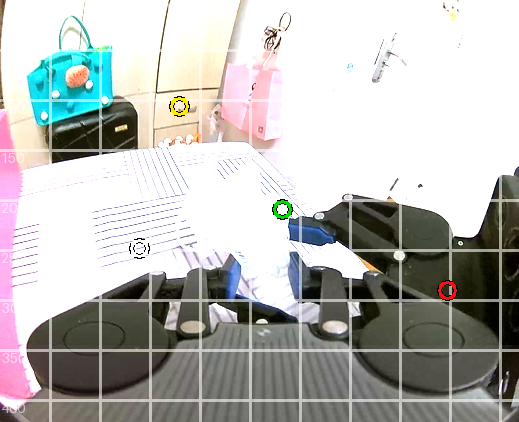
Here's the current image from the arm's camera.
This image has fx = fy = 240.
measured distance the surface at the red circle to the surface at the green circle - 115 mm
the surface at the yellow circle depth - 1056 mm
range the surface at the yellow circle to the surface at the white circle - 1019 mm
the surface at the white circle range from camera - 211 mm
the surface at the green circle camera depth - 159 mm
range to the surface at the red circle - 94 mm
